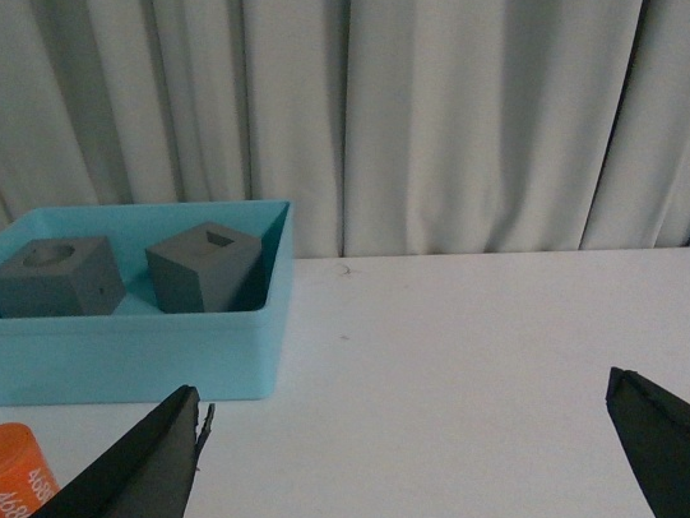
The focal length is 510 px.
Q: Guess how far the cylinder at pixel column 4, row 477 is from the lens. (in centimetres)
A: 30.5 cm
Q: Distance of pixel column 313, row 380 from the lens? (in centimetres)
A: 48.4 cm
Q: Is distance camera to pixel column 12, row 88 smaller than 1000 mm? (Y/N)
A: Y
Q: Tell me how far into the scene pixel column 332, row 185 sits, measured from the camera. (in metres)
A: 0.648 m
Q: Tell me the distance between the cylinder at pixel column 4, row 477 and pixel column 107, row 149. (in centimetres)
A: 42.5 cm
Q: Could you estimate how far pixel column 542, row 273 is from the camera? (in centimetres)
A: 65.0 cm
